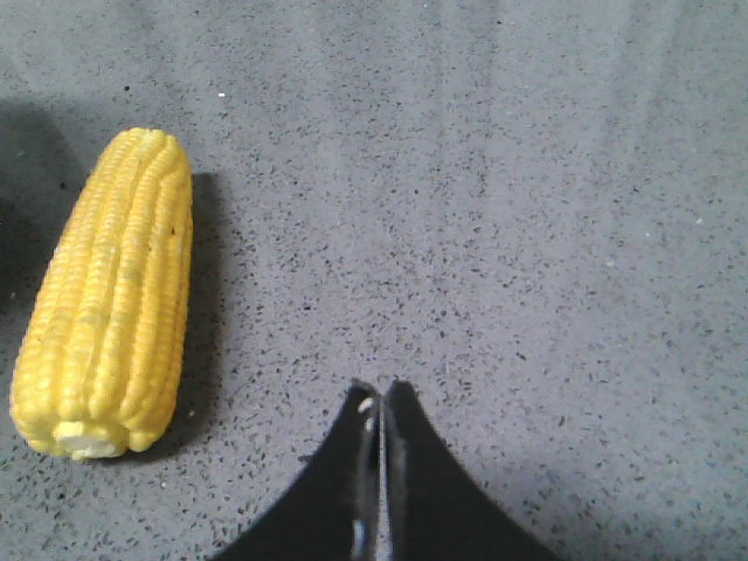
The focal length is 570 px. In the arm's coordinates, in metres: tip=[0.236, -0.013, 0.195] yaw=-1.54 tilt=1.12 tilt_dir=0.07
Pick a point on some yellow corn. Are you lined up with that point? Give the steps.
Yellow corn: at (97, 373)
Spot straight below the gripper: (411, 554)
Offset right in the image ≈ -0.091 m
Offset up in the image ≈ 0.044 m
Image right, in the arm's axes = (cos(yaw), sin(yaw)) = (cos(-1.54), sin(-1.54)) = (0.031, -1.000)
Image up, in the arm's axes = (-sin(yaw), cos(yaw)) = (1.000, 0.031)
Move = offset right × image right + offset up × image up = -0.091 × (0.031, -1.000) + 0.044 × (1.000, 0.031) = (0.041, 0.092) m
Goal = tip + move = (0.236, -0.013) + (0.041, 0.092) = (0.277, 0.079) m
Length of the move = √(0.041² + 0.092²) = 0.101 m
Lined up (within 0.02 m)? 0.101 ≥ 0.02, so no
